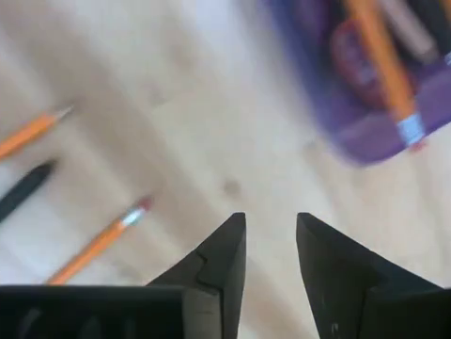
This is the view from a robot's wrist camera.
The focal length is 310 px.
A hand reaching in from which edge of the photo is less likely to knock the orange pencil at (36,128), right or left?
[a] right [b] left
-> [a] right
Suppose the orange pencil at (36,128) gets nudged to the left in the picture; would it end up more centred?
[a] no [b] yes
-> [a] no
